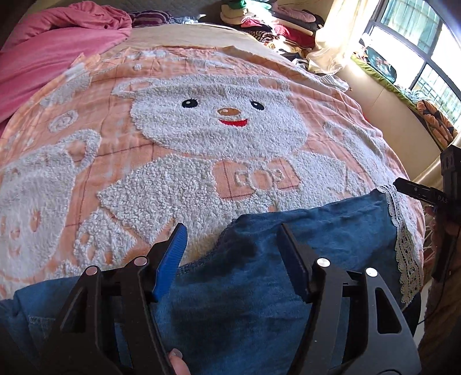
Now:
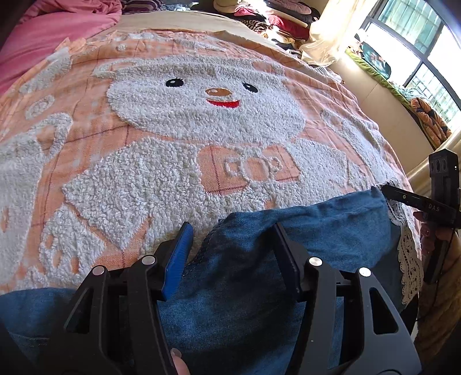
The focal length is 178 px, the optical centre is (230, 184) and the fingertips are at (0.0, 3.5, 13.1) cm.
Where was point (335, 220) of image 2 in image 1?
[329, 222]
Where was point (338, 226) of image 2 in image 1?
[332, 227]
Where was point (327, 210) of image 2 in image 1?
[323, 214]
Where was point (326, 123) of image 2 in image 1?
[328, 134]
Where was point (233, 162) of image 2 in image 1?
[242, 174]
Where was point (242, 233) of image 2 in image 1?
[251, 231]
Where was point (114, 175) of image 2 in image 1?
[144, 185]
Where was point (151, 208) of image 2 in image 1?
[175, 211]
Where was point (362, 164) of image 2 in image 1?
[361, 171]
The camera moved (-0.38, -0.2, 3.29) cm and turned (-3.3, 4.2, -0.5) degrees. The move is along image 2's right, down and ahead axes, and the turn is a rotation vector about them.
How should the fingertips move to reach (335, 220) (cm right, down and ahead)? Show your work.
Same point in image 1: (329, 222)
Lens distortion: noticeable, but triangulation still works here
Without the rotation = (329, 222) rotated by (3.3, -4.2, 0.5) degrees = (311, 211)
Parallax in x = 311 − 335 = -24 px
Pixels from centre = 311 − 230 = 81 px
Depth = (focal length × move right − pixels from centre × move ahead) / parallax = (178 × (-0.38) − 81 × 3.29) / (-24) = (-67.64 − 266.49) / (-24) = -334.13 / (-24) = 13.9 cm
Right of the camera ≈ 9.6 cm
Down from the camera ≈ 3.3 cm
Offset = (right, down, depth) − fingertips = (9.6, 3.3, 13.9) − (0.0, 3.5, 13.1) = (9.6, -0.2, 0.8) cm
Would the fingertips close on that exact spot? no
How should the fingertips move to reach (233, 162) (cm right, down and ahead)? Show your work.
Same point in image 1: (242, 174)
Lens distortion: small
Without the rotation = (242, 174) rotated by (3.3, -4.2, 0.5) degrees = (229, 164)
Parallax in x = 229 − 233 = -4 px, too small to triangulate
Depth by eye ≈ 15.8 cm
Right of the camera = (x − centre x) × depth / focal length = (233 − 230) × 15.8 / 178 = 0.3 cm
Down from the camera = (y − centre y) × depth / focal length = (162 − 184) × 15.8 / 178 = -2.0 cm
Offset = (right, down, depth) − fingertips = (0.3, -2.0, 15.8) − (0.0, 3.5, 13.1) = (0.3, -5.5, 2.7) cm
Would the fingertips close on that exact spot? no
